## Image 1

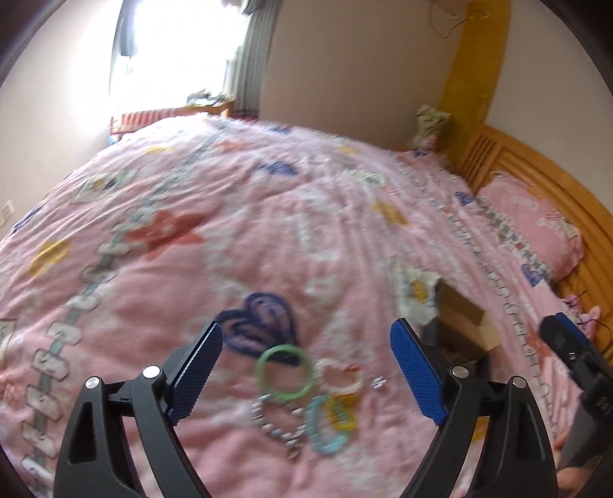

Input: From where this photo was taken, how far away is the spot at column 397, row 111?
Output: 152.3 cm
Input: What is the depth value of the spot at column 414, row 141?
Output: 153.6 cm
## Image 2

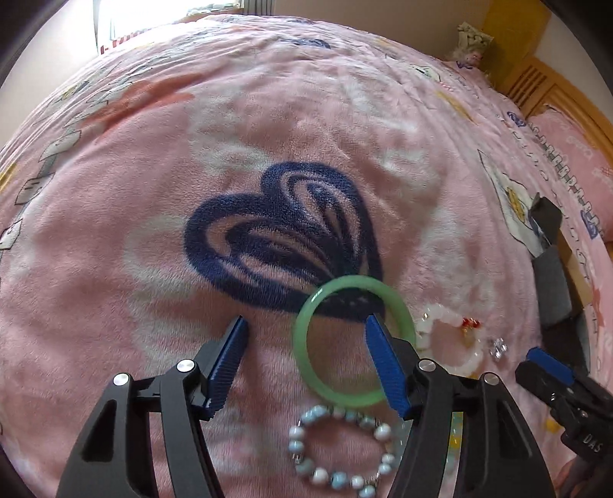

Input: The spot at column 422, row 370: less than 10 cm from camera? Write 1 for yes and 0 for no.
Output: 1
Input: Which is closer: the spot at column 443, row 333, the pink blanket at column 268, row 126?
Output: The spot at column 443, row 333
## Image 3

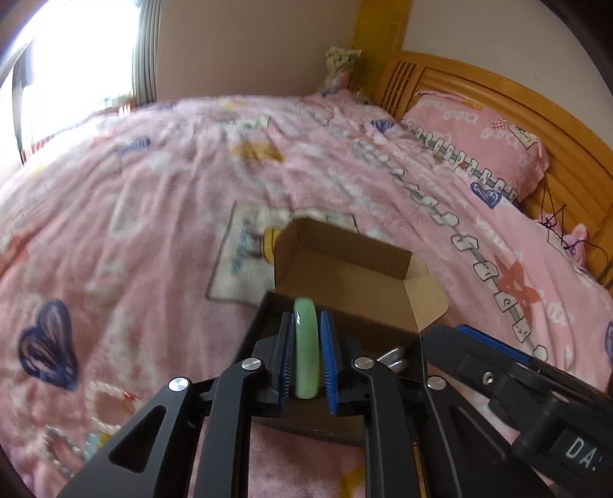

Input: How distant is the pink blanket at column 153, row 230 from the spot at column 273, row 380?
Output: 27.2 cm
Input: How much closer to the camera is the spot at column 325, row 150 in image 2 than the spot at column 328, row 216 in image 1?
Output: 38.5 cm
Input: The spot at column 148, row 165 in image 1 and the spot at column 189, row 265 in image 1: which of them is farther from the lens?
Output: The spot at column 148, row 165 in image 1
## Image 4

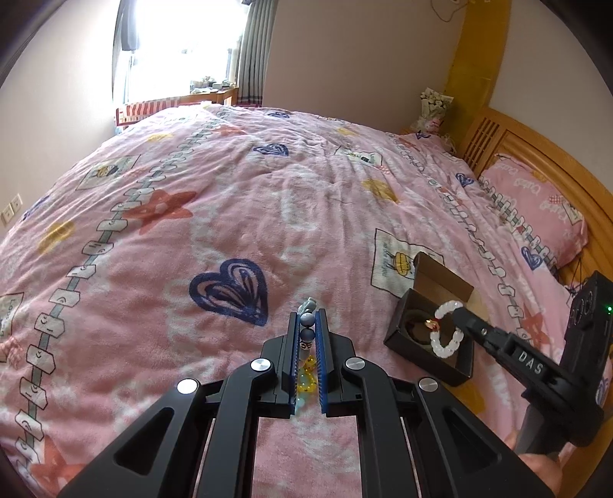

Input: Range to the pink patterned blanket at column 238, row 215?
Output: 44.6 cm
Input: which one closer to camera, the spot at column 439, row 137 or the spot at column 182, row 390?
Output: The spot at column 182, row 390
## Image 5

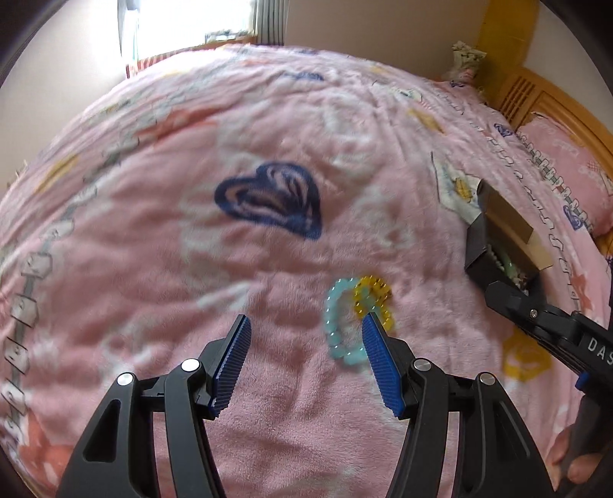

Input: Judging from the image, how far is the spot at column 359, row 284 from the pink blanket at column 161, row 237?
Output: 20.3 cm
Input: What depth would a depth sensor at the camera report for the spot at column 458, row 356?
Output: 18.4 cm
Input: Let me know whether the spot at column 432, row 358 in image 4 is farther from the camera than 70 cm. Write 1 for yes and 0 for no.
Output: 0
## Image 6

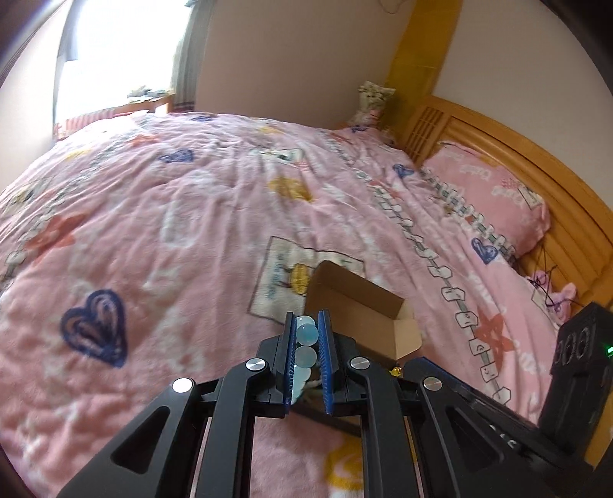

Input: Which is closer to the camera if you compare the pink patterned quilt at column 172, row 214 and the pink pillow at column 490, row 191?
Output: The pink patterned quilt
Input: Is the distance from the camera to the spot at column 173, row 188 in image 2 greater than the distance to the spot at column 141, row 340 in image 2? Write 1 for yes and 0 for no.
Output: 1
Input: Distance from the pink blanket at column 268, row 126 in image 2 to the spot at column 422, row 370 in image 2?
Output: 19.4 cm
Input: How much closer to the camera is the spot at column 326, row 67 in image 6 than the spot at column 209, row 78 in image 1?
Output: 43.0 cm
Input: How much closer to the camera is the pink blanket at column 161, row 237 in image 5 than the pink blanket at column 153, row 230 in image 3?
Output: 5.2 cm
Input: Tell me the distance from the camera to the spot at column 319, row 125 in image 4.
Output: 102.6 cm
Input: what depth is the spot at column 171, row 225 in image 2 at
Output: 12.1 cm
